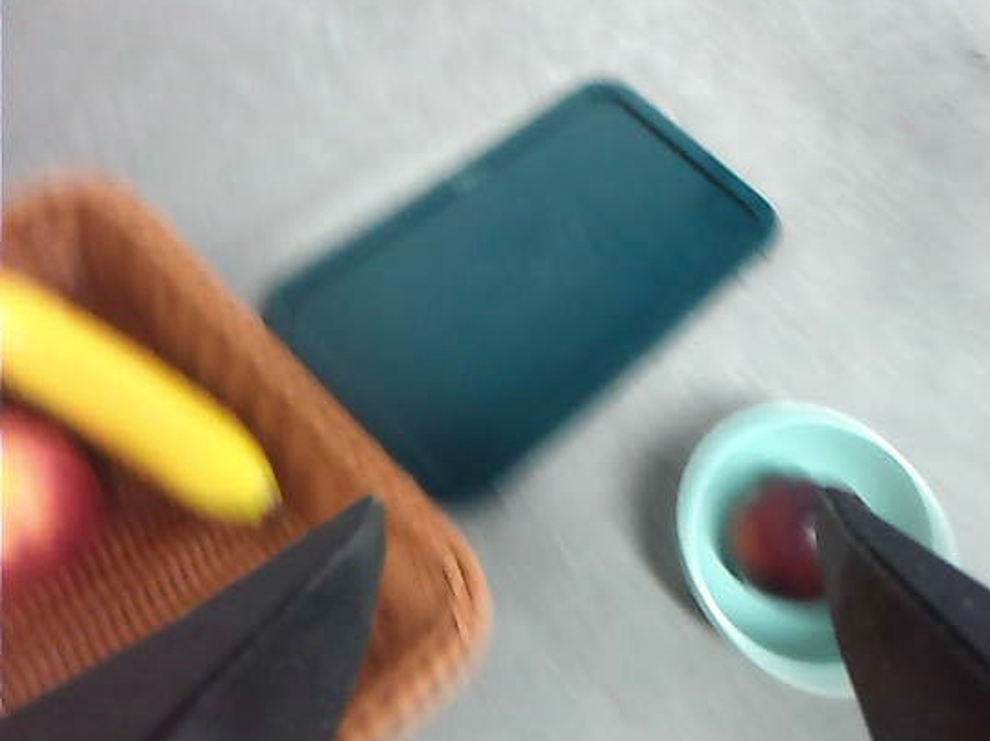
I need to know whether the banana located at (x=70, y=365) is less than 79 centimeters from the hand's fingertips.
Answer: Yes
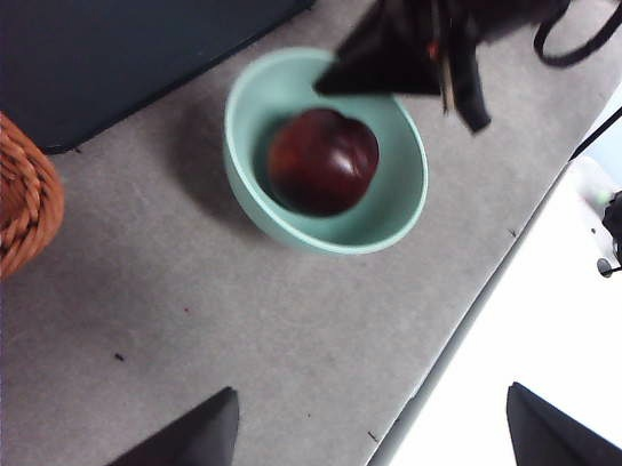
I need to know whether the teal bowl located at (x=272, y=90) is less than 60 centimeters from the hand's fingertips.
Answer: Yes
